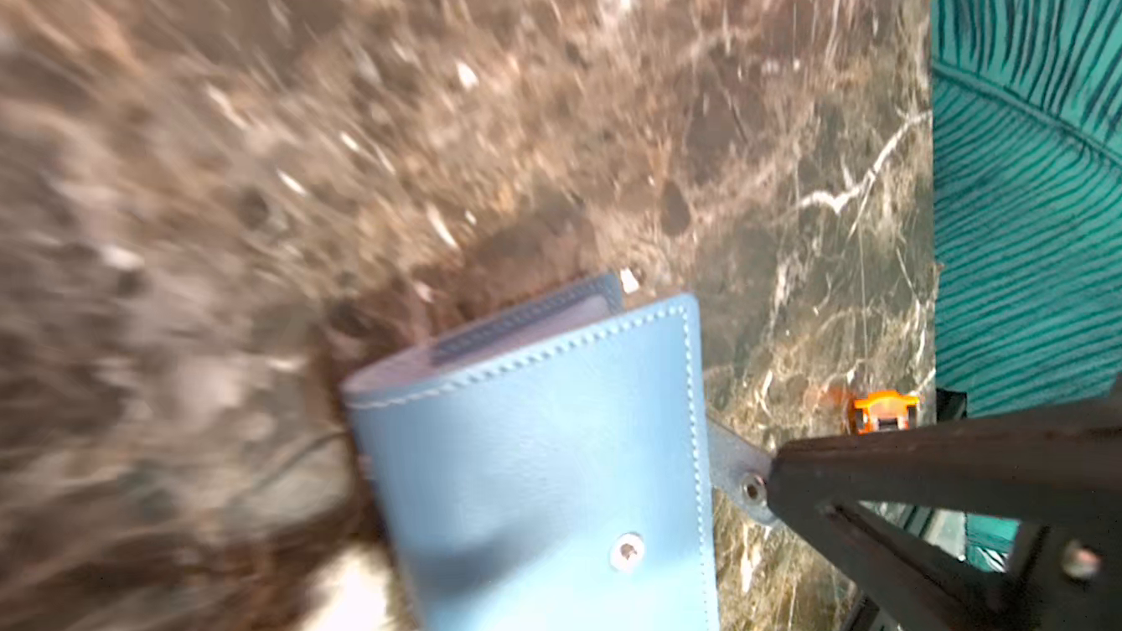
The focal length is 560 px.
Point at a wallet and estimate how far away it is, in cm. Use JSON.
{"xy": [529, 428], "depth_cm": 10.9}
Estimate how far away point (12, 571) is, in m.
0.078
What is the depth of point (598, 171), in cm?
15.3
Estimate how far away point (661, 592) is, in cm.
13.8
